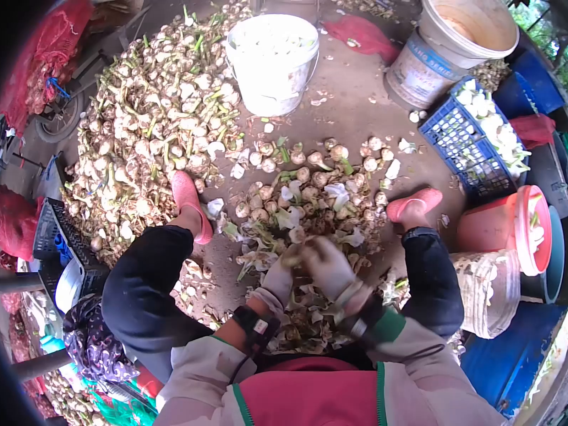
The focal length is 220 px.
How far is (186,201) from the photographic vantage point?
59.5cm

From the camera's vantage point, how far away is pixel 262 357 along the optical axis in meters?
0.337

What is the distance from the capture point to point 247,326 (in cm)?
32.7

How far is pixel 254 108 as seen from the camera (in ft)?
2.450

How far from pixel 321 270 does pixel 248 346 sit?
7.29 inches

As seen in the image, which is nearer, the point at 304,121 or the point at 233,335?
the point at 233,335

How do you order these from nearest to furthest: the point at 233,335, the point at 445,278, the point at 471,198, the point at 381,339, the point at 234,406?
the point at 234,406 < the point at 381,339 < the point at 233,335 < the point at 445,278 < the point at 471,198

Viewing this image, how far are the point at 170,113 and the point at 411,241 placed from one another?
869 mm

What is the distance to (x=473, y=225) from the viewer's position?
1.929ft

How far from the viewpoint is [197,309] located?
0.610 m

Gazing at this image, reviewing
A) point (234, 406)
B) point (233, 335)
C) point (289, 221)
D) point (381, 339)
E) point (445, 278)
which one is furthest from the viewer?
point (289, 221)

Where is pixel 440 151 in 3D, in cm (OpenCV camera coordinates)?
(64.9, -27.0, 71.9)

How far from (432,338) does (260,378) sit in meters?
0.283

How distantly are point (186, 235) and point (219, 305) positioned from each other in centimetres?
27.5

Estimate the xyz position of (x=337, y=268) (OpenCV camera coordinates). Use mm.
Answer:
(97, 102, 382)

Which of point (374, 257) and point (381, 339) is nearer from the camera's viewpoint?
point (381, 339)

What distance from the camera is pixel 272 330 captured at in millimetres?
308

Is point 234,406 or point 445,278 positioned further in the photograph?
point 445,278

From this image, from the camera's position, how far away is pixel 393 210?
0.644 meters

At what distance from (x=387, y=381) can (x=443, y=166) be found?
87.7cm

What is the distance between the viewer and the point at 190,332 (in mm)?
297

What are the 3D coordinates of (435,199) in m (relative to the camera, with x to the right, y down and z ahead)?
(0.520, -0.052, 0.626)

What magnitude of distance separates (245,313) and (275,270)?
0.096 meters
